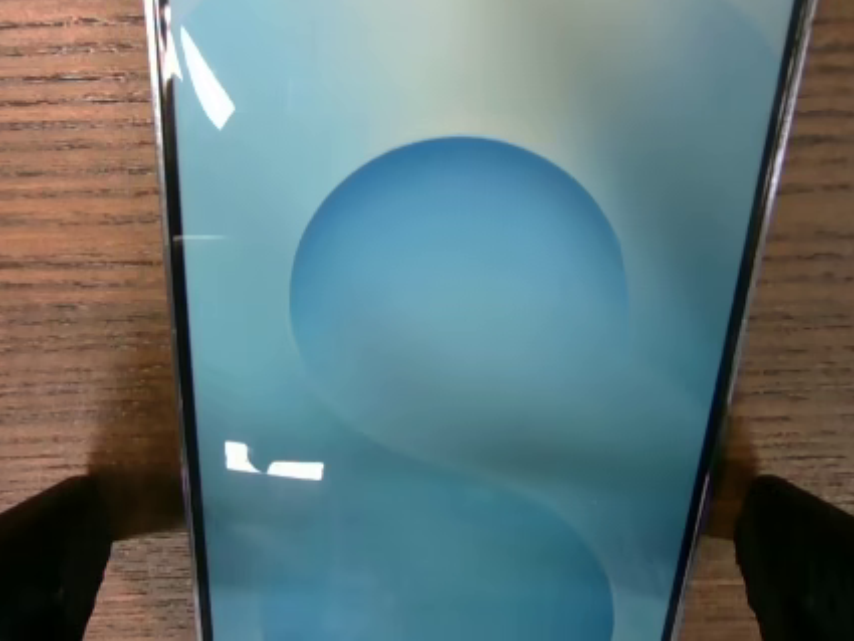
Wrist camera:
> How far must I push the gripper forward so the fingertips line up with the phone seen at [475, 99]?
0.4in
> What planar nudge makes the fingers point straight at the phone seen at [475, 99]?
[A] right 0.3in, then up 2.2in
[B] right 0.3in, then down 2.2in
A
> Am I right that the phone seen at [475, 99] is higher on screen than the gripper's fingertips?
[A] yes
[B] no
A
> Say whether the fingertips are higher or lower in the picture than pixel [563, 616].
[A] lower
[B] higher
B
